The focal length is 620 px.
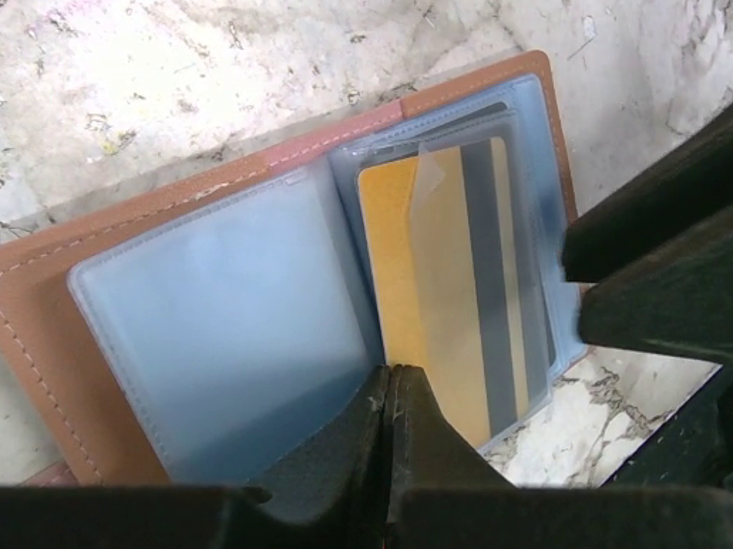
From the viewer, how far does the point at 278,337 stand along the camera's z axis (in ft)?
0.436

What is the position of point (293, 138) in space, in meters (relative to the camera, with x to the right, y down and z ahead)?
(-0.016, -0.031, 0.147)

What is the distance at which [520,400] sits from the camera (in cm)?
18.3

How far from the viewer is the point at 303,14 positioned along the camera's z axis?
14.9cm

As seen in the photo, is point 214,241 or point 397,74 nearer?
point 214,241

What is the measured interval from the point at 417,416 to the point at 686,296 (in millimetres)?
62

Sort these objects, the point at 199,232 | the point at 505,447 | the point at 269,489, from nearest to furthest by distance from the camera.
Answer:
1. the point at 269,489
2. the point at 199,232
3. the point at 505,447

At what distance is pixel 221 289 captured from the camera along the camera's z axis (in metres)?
0.125

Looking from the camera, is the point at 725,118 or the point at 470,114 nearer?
the point at 725,118

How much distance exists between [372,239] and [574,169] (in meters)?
0.102

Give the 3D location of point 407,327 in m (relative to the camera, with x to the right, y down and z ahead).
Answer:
(0.010, 0.013, 0.149)

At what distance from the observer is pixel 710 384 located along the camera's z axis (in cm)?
27.5

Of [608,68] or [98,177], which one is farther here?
[608,68]

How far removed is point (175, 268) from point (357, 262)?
4.3 centimetres

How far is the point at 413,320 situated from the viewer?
15.0 centimetres

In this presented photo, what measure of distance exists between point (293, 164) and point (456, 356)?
6.4cm

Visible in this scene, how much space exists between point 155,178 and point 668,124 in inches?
7.90

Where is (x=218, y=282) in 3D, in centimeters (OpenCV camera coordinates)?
(-2.9, 0.2, 12.4)

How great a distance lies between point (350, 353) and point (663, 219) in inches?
3.16

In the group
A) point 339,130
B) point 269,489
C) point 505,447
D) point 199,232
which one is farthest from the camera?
point 505,447

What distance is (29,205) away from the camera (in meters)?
0.120

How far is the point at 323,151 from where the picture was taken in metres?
0.145

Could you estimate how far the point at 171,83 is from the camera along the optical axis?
0.437 ft
